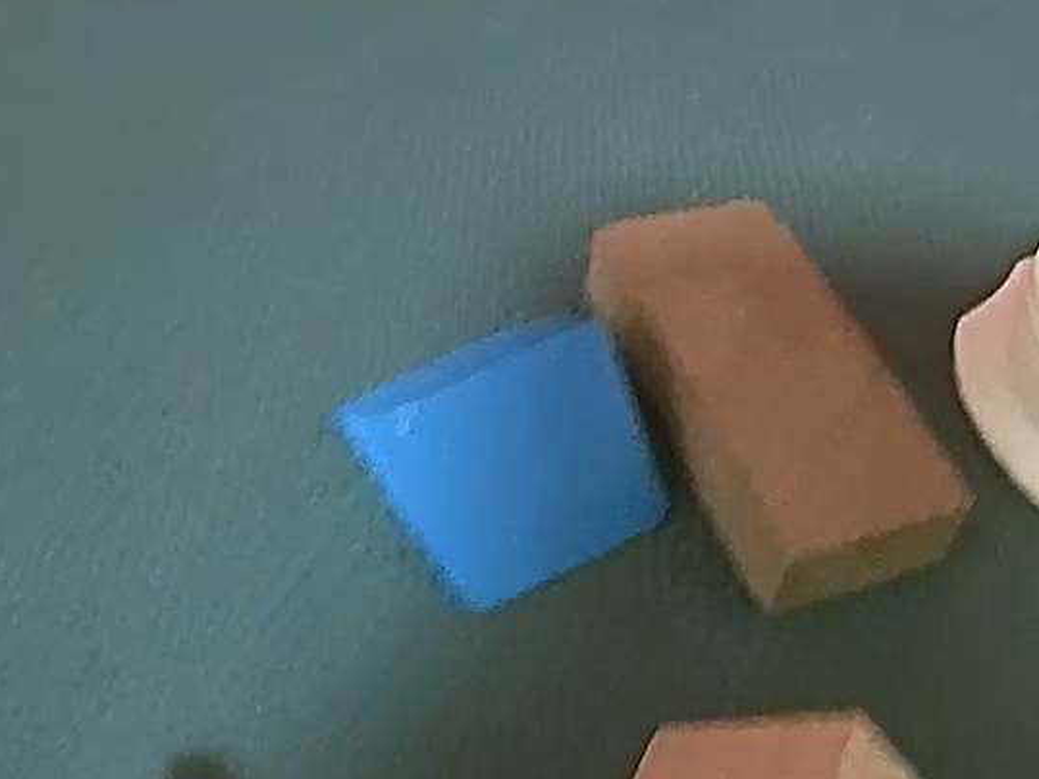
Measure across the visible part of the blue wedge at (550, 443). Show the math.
Real span: about 3.2 cm
Edges: (396, 517), (636, 403)
Apparent span = sqrt((636 - 396)^2 + (517 - 403)^2) = 266 px
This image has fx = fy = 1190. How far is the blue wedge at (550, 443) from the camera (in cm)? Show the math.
Distance = focal length * real span / apparent span = 1190 * 3.2 / 266 = 14.3 cm
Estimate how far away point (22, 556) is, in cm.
14.5
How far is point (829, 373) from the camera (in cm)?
15.1
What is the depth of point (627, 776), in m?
0.132
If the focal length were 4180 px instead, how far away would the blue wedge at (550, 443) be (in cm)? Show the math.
Distance = focal length * real span / apparent span = 4180 * 3.2 / 266 = 50.3 cm
